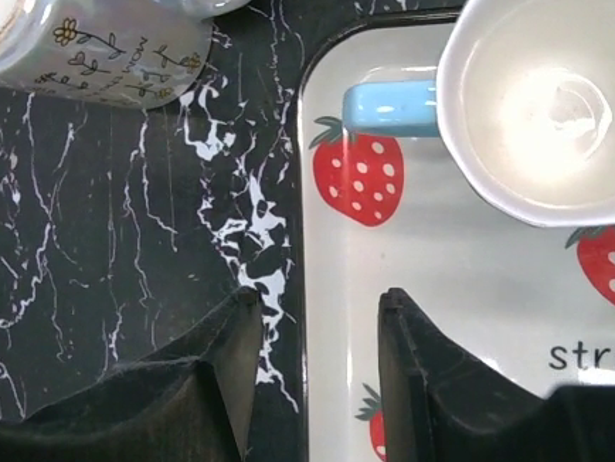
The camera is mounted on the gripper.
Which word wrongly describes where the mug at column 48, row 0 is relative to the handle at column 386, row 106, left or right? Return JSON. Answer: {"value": "right"}
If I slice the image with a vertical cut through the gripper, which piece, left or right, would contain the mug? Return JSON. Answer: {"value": "left"}
